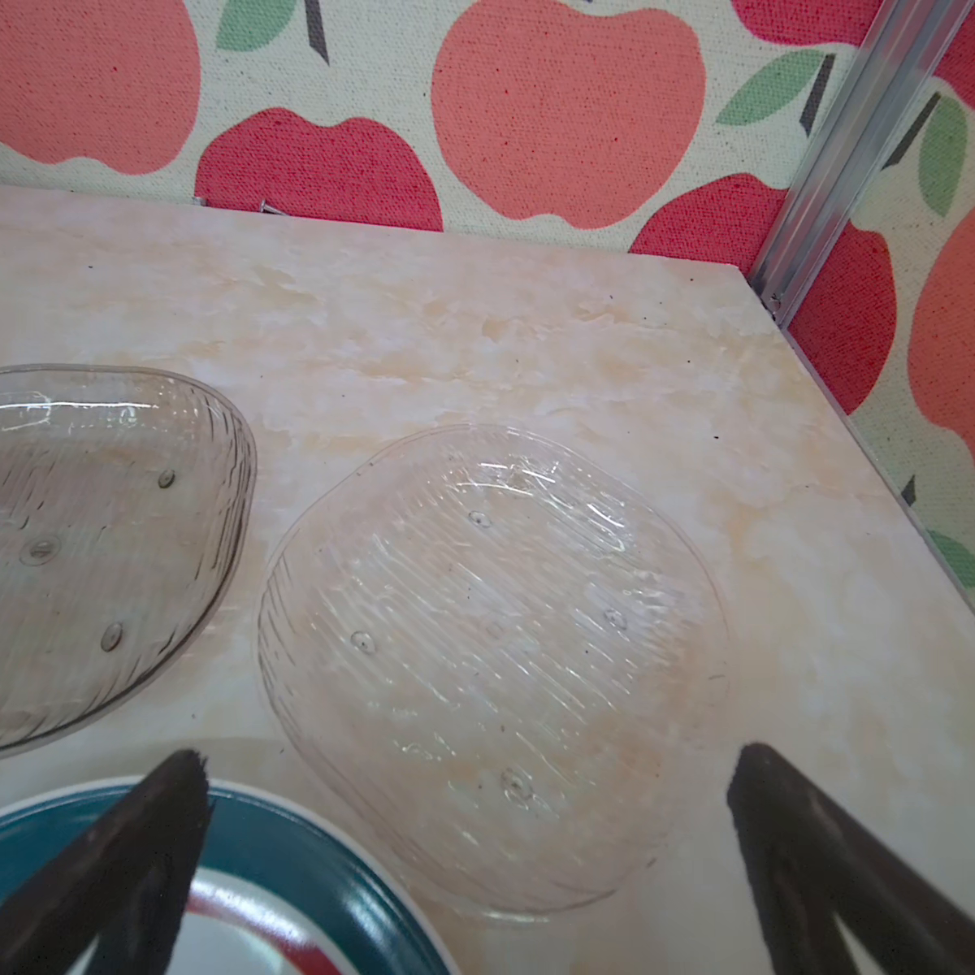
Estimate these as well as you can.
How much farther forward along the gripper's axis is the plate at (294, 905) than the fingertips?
I'd say 1.2 centimeters.
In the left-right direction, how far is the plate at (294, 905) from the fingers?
From here, 4.1 centimeters left.
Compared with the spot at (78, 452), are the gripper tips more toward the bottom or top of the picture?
The gripper tips are closer to the bottom edge than the spot at (78, 452).
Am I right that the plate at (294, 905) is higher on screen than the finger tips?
No.
